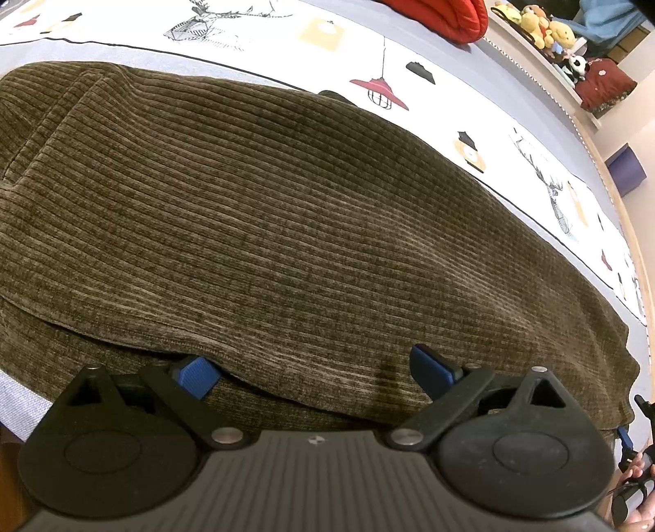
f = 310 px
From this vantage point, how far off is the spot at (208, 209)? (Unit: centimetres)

17.0 centimetres.

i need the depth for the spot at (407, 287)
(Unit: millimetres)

199 millimetres.

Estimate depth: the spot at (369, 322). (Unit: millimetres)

182 millimetres.

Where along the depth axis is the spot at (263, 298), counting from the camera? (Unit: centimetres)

16.3 centimetres.

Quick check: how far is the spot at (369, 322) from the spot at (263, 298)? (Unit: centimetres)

6.6 centimetres.

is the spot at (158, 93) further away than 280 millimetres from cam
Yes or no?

No.

